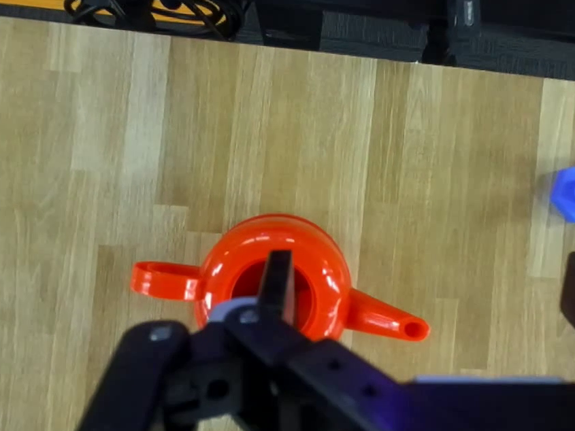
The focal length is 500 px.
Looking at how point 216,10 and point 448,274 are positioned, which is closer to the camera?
point 448,274

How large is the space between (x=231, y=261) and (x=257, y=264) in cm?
1.7

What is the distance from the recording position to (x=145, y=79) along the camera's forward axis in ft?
1.325

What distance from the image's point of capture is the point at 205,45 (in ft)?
1.315

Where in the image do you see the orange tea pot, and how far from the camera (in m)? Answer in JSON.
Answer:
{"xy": [273, 232], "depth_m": 0.322}

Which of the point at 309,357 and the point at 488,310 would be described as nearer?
the point at 309,357

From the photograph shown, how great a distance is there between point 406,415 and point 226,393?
54mm

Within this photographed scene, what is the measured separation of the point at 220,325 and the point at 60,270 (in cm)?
33.2

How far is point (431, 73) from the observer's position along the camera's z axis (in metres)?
0.395

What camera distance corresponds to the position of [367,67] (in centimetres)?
39.7

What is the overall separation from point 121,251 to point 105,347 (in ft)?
0.248

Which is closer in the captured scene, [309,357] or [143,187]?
[309,357]

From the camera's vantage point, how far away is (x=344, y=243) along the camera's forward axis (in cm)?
39.8

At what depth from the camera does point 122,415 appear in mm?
88

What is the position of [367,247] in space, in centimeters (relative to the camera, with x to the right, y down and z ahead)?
(6.4, 2.6, 39.7)

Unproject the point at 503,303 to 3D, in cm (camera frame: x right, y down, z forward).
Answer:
(17.6, 7.2, 39.0)

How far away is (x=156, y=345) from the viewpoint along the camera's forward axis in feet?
0.347

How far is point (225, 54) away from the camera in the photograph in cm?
40.1
